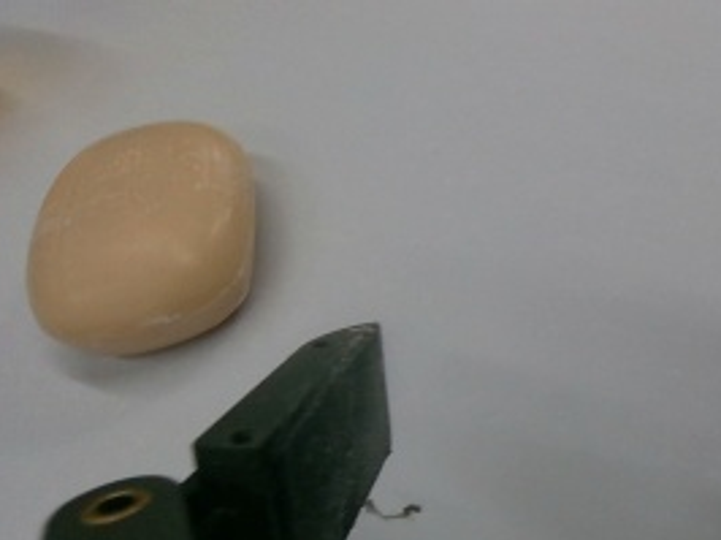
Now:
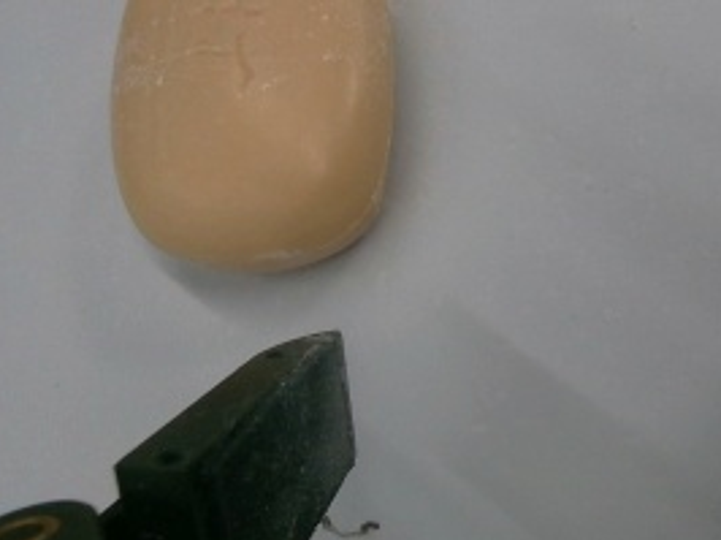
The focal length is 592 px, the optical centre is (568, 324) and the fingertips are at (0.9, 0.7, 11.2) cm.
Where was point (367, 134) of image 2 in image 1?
[230, 230]
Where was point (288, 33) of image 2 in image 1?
[168, 178]
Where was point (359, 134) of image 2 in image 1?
[223, 230]
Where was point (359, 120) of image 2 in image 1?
[223, 221]
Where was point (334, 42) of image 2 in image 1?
[204, 177]
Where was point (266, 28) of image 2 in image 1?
[152, 178]
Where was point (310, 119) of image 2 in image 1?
[183, 223]
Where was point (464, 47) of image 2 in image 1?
[315, 189]
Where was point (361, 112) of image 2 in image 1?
[226, 217]
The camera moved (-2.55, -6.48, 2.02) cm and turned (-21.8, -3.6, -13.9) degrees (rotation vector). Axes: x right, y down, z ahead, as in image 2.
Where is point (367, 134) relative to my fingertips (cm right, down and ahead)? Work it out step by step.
Match in image 1: (230, 230)
Lens distortion: small
Corrected for the turn = (230, 230) rotated by (21.8, 3.6, 13.9) degrees = (290, -111)
Shift in y = -111 - 134 = -245 px
Pixels from centre = -111 - 324 = -435 px
Depth = (focal length · move down - pixels from centre · move ahead) / shift = (592 · (-6.48) - (-435) · 2.02) / (-245) = (-3836.16 - (-878.7)) / (-245) = -2957.46 / (-245) = 12.1 cm
Right of the camera = (x - centre x) · depth / focal length = (367 - 568) · 12.1 / 592 = -4.1 cm
Down from the camera = (y - centre y) · depth / focal length = (134 - 324) · 12.1 / 592 = -3.9 cm
From the fingertips = (right, down, depth) - fingertips = (-4.1, -3.9, 12.1) - (0.9, 0.7, 11.2) = (-5.0, -4.6, 0.9) cm
Is that point where the fingertips would close? no
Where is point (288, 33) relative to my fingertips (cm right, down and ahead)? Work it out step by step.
Match in image 1: (168, 178)
Lens distortion: small
Corrected for the turn = (168, 178) rotated by (21.8, 3.6, 13.9) degrees = (222, -200)
Shift in y = -200 - 33 = -233 px
Pixels from centre = -200 - 324 = -524 px
Depth = (focal length · move down - pixels from centre · move ahead) / shift = (592 · (-6.48) - (-524) · 2.02) / (-233) = (-3836.16 - (-1058.48)) / (-233) = -2777.68 / (-233) = 11.9 cm
Right of the camera = (x - centre x) · depth / focal length = (288 - 568) · 11.9 / 592 = -5.6 cm
Down from the camera = (y - centre y) · depth / focal length = (33 - 324) · 11.9 / 592 = -5.8 cm
From the fingertips = (right, down, depth) - fingertips = (-5.6, -5.8, 11.9) - (0.9, 0.7, 11.2) = (-6.5, -6.5, 0.7) cm
Is that point where the fingertips would close? no
